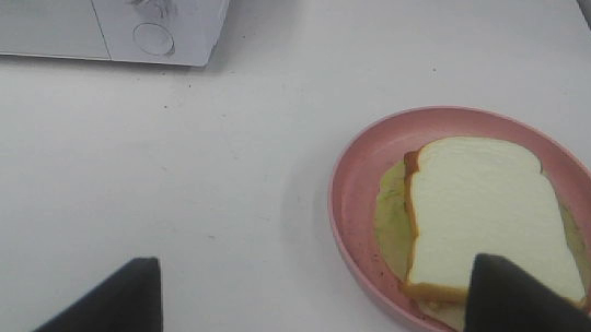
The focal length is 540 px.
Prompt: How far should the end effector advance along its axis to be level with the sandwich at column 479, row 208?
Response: 23.7 cm

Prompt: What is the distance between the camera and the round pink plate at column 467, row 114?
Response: 47.1 cm

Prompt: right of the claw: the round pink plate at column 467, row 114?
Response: yes

